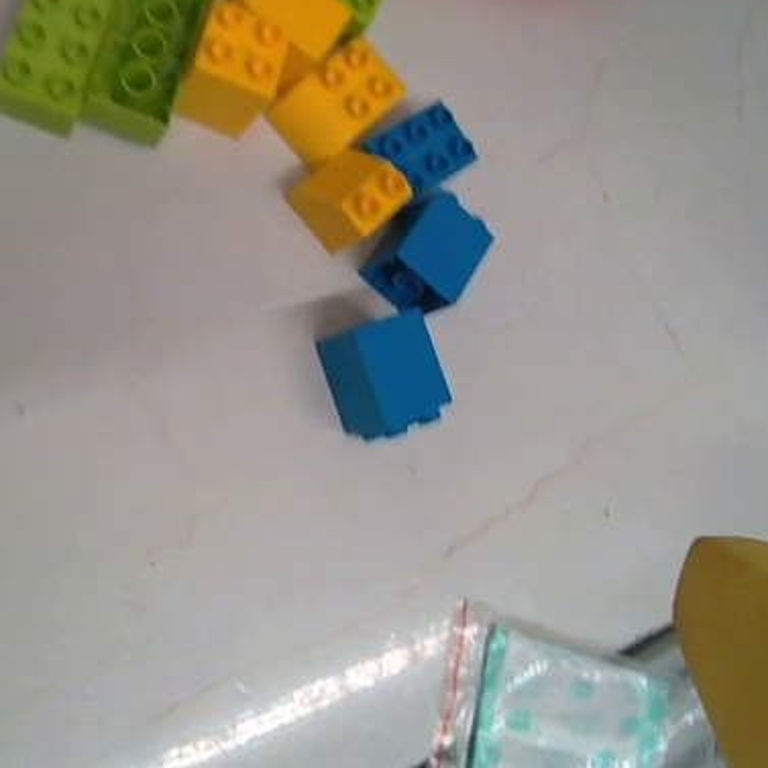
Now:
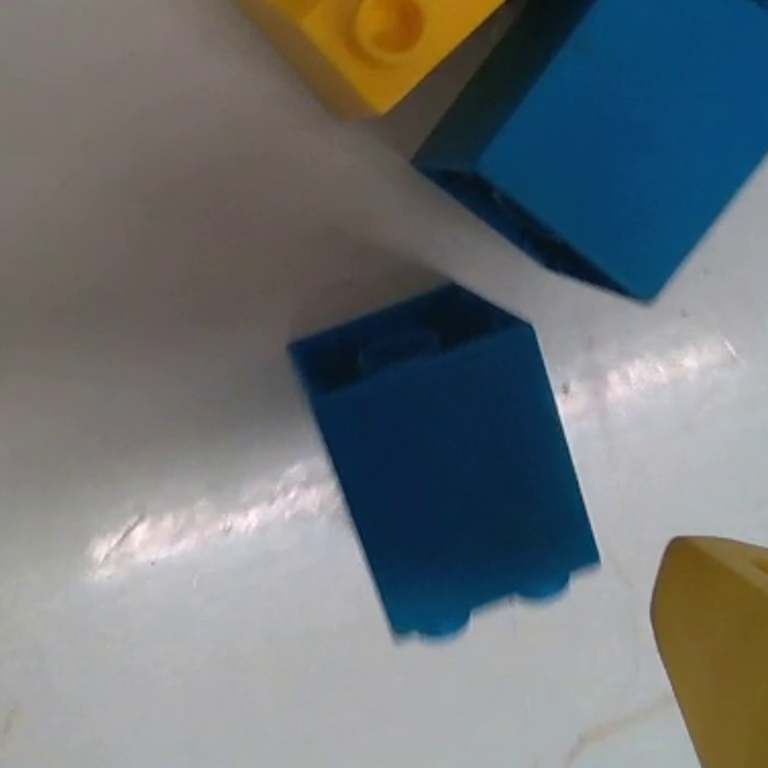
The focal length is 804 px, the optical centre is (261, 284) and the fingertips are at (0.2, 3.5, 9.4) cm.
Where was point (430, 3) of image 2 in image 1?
[381, 202]
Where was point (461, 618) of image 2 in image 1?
[403, 426]
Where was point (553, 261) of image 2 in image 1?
[412, 307]
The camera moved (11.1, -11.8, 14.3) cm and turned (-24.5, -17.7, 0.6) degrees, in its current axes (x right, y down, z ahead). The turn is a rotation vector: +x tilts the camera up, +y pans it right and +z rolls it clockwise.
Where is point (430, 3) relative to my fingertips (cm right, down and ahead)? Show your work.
Same point in image 1: (381, 202)
Lens distortion: small
Without the rotation = (381, 202) rotated by (24.5, 17.7, -0.6) degrees = (702, -227)
Shift in x = 702 - 430 = 272 px
Pixels from centre = 702 - 261 = 441 px
Depth = (focal length * move right - pixels from centre * move ahead) / shift = (804 * 11.1 - 441 * 14.3) / 272 = (8924.4 - 6306.3) / 272 = 2618.1 / 272 = 9.6 cm
Right of the camera = (x - centre x) * depth / focal length = (430 - 261) * 9.6 / 804 = 2.0 cm
Down from the camera = (y - centre y) * depth / focal length = (3 - 284) * 9.6 / 804 = -3.4 cm
From the fingertips = (right, down, depth) - fingertips = (2.0, -3.4, 9.6) - (0.2, 3.5, 9.4) = (1.8, -6.9, 0.2) cm
Between the fingers? no
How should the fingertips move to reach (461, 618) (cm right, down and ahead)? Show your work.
Same point in image 1: (403, 426)
Lens distortion: small
Without the rotation = (403, 426) rotated by (24.5, 17.7, -0.6) degrees = (693, 66)
Shift in y = 66 - 618 = -552 px
Pixels from centre = 66 - 284 = -218 px
Depth = (focal length * move down - pixels from centre * move ahead) / shift = (804 * (-11.8) - (-218) * 14.3) / (-552) = (-9487.2 - (-3117.4)) / (-552) = -6369.8 / (-552) = 11.5 cm
Right of the camera = (x - centre x) * depth / focal length = (461 - 261) * 11.5 / 804 = 2.9 cm
Down from the camera = (y - centre y) * depth / focal length = (618 - 284) * 11.5 / 804 = 4.8 cm
From the fingertips = (right, down, depth) - fingertips = (2.9, 4.8, 11.5) - (0.2, 3.5, 9.4) = (2.7, 1.3, 2.1) cm
Between the fingers? no
